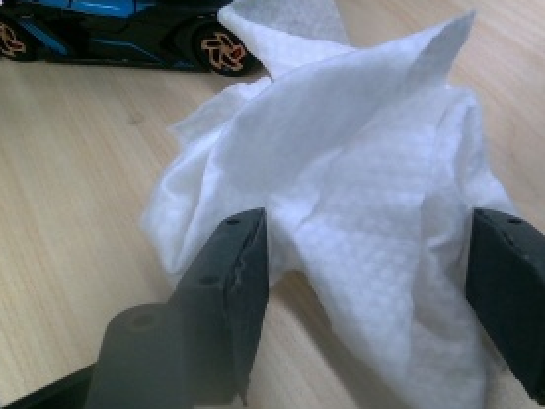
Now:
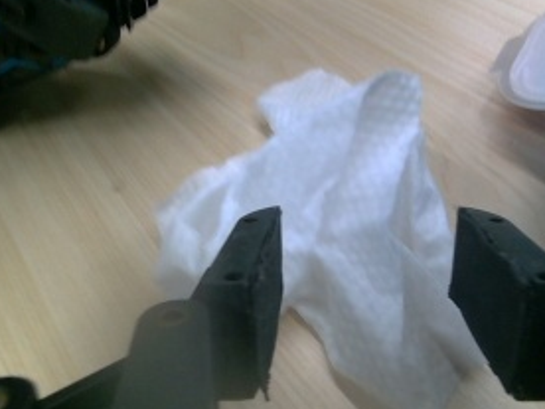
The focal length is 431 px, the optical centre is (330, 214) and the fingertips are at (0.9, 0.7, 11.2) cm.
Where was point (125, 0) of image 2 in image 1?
out of view
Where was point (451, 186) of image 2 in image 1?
[518, 156]
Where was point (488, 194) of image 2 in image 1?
out of view
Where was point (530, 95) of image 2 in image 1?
out of view
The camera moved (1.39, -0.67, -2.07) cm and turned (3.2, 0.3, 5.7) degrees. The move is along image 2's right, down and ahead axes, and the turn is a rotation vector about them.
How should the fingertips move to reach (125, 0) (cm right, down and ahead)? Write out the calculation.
Same point in image 1: out of view, so can't triangulate
Depth by eye ≈ 15.5 cm
Right of the camera ≈ -7.5 cm
Down from the camera ≈ -7.8 cm
From the fingertips = (right, down, depth) - fingertips = (-7.5, -7.8, 15.5) - (0.9, 0.7, 11.2) = (-8.4, -8.5, 4.3) cm
Between the fingers? no
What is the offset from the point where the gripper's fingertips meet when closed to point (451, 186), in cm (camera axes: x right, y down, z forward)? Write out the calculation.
Same point in image 1: (518, 156)
Lens distortion: small
Without the rotation = (518, 156) rotated by (-3.2, -0.3, -5.7) degrees = (509, 162)
Parallax in x = 509 - 451 = 58 px
Pixels from centre = 509 - 330 = 179 px
Depth = (focal length * move right - pixels from centre * move ahead) / parallax = (431 * 1.39 - 179 * (-2.07)) / 58 = (599.09 - (-370.53)) / 58 = 969.62 / 58 = 16.7 cm
Right of the camera = (x - centre x) * depth / focal length = (451 - 330) * 16.7 / 431 = 4.7 cm
Down from the camera = (y - centre y) * depth / focal length = (186 - 214) * 16.7 / 431 = -1.1 cm
From the fingertips = (right, down, depth) - fingertips = (4.7, -1.1, 16.7) - (0.9, 0.7, 11.2) = (3.8, -1.8, 5.5) cm
Between the fingers? no
